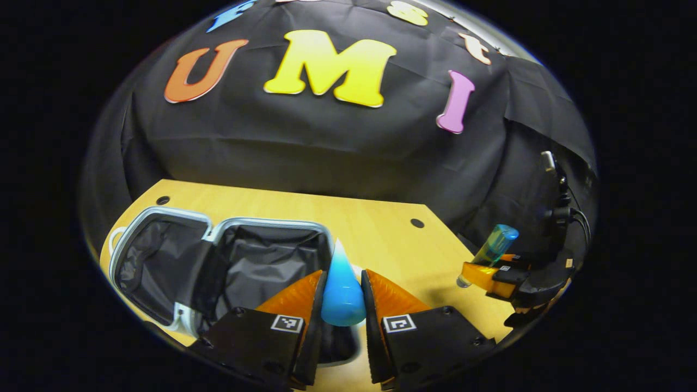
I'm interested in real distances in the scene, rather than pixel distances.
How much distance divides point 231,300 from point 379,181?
1.792 ft

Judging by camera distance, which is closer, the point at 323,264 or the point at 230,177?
the point at 323,264

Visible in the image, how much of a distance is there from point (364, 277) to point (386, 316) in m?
0.06

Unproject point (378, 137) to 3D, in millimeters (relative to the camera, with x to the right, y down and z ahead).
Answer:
(91, -204, 479)

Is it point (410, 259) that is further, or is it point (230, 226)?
point (410, 259)

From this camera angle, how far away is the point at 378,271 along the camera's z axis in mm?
329

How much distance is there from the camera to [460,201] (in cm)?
67.8

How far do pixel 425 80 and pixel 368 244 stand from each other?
600mm

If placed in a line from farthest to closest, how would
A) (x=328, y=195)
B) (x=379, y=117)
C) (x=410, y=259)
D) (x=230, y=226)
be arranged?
(x=328, y=195)
(x=379, y=117)
(x=410, y=259)
(x=230, y=226)

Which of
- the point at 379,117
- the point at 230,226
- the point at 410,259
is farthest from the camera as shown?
the point at 379,117

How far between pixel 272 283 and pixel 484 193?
899mm

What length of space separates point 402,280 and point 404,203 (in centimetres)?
37.9

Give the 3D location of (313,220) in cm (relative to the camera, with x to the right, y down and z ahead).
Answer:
(-8.8, 6.5, 43.8)

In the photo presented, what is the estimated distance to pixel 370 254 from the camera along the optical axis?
37.1cm

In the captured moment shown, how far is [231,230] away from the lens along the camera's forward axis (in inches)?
10.70

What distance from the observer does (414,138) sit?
503mm

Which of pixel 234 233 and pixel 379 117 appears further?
pixel 379 117

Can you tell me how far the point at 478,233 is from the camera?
65.6 cm

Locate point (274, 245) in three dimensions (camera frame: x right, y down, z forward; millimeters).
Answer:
(-146, 107, 311)

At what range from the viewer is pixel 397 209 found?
586mm

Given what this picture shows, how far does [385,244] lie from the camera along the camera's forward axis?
1.358ft

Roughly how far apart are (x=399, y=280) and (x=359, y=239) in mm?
151

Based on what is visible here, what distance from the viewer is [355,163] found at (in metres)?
0.51
